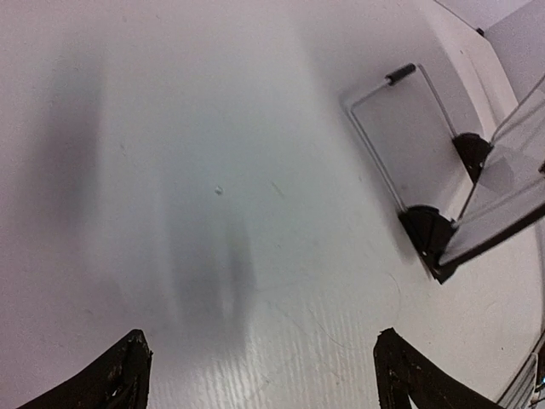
closer to viewer the spot at 326,127 vs the spot at 43,174	the spot at 43,174
line length the spot at 264,209 to the spot at 199,92	9 cm
the spot at 43,174 to the spot at 474,199 straight line	34 cm
the spot at 474,199 z distance from camera	23 cm
viewer distance to the spot at 456,267	20 cm
estimated depth of the spot at 264,209	18 cm
distance camera to the spot at 199,92	18 cm
the spot at 314,222 camera distance	19 cm
